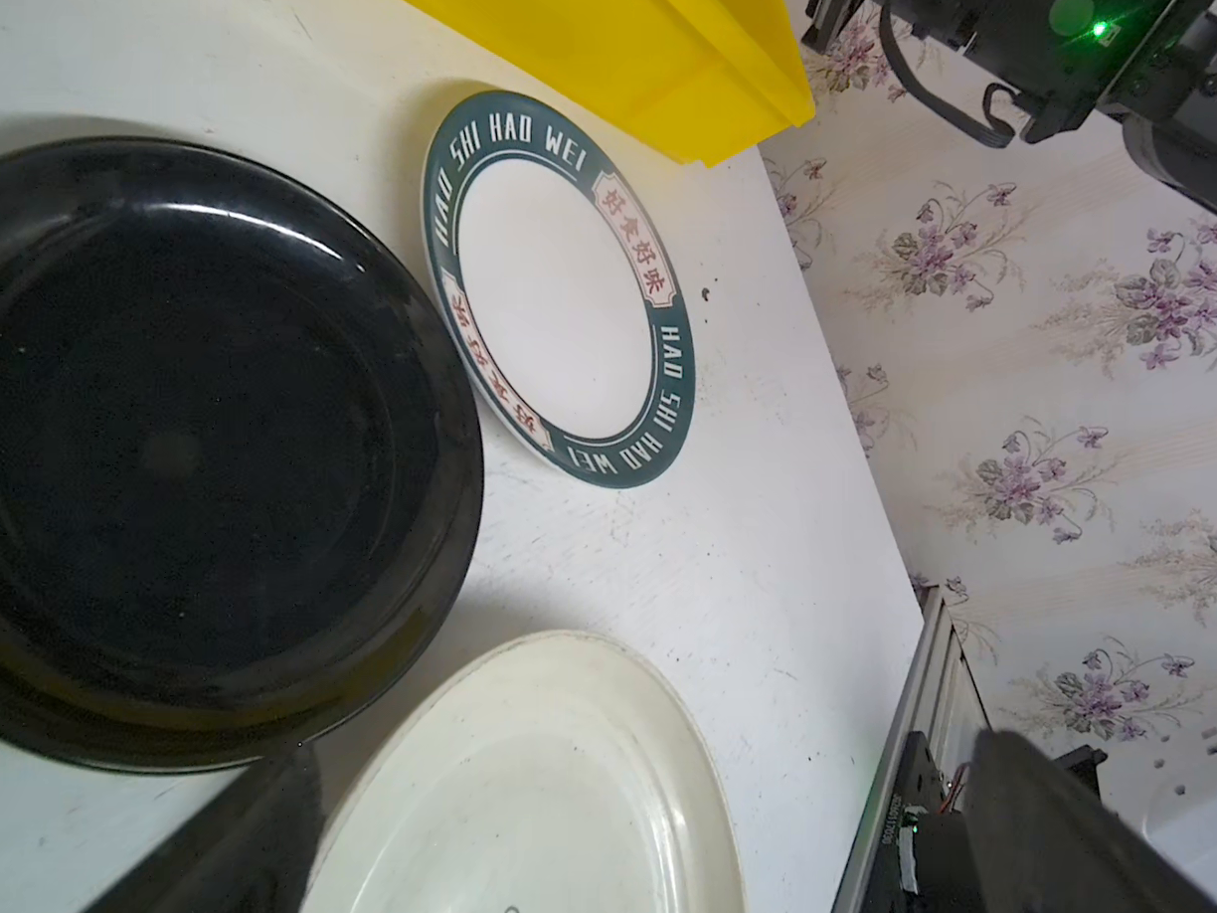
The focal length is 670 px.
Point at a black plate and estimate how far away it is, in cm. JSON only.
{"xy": [142, 456], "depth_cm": 16.2}
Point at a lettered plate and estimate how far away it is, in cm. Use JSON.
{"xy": [554, 278], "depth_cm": 31.9}
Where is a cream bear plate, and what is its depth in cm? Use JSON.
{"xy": [527, 854], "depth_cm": 22.1}
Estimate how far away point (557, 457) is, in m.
0.27
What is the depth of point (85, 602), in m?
0.14
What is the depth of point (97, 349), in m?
0.16
